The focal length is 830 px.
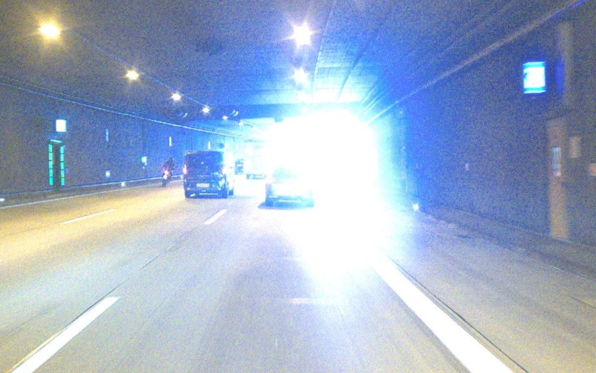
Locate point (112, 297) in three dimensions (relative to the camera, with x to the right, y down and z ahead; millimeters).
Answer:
(-2113, 1205, 9469)

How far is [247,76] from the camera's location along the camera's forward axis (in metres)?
36.0

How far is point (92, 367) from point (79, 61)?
24.1 metres

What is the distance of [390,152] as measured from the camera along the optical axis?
1762 inches

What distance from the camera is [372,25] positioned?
23.2 m

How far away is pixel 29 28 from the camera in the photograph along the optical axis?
21816 mm

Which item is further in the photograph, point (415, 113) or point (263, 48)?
point (415, 113)

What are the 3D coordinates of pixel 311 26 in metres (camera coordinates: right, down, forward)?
(0.37, -4.24, 22.94)

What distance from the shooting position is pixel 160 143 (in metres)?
64.0

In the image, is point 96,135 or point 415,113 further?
point 96,135

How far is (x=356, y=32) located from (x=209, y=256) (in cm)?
1205

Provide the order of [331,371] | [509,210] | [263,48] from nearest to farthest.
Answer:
[331,371] → [509,210] → [263,48]

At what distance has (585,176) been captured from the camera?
47.9 feet

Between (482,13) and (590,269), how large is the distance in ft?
26.7

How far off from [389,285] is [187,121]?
6276cm

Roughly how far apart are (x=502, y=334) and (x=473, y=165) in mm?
16025

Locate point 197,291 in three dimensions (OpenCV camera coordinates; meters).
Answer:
(-1.22, 1.21, 10.06)

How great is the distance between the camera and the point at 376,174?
183ft

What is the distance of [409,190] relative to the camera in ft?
121

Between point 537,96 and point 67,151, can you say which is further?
point 67,151

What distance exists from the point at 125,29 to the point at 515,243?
1209 centimetres

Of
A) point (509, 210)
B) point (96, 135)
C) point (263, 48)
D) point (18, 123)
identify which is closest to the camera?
point (509, 210)

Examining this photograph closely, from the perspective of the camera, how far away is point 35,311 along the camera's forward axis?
336 inches
